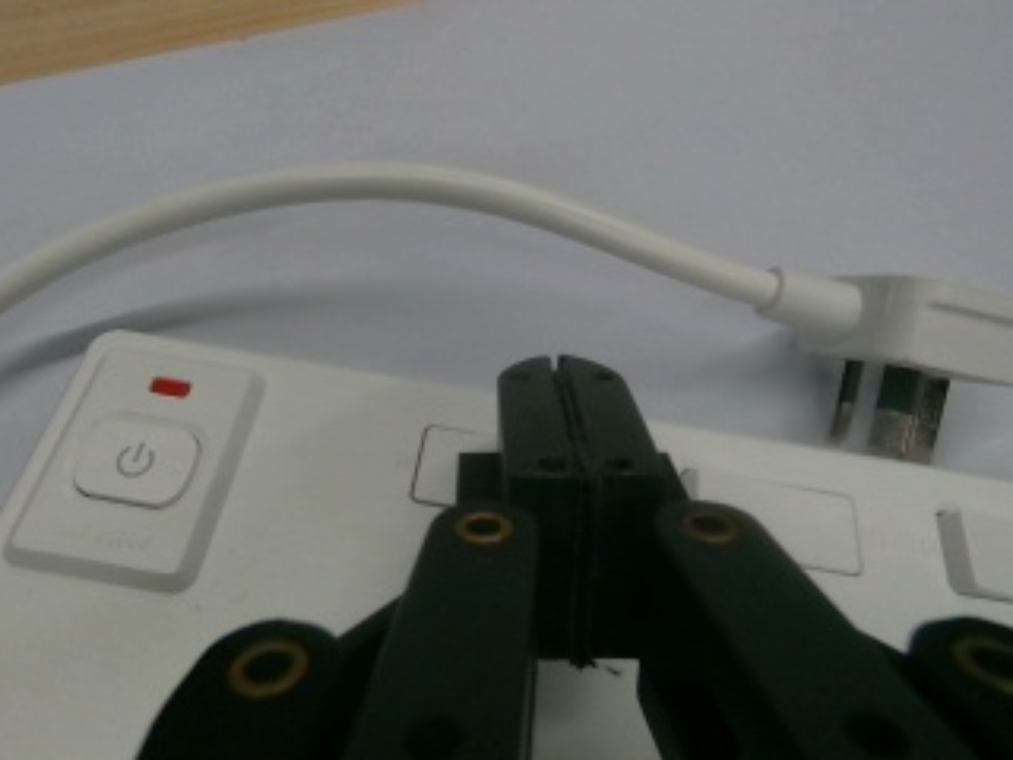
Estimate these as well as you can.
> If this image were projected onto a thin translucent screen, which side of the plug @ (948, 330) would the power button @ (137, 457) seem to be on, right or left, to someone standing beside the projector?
Left.
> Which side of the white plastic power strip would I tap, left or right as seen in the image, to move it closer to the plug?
Left.
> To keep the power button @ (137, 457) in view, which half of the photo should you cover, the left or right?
Right.
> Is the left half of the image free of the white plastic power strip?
No.
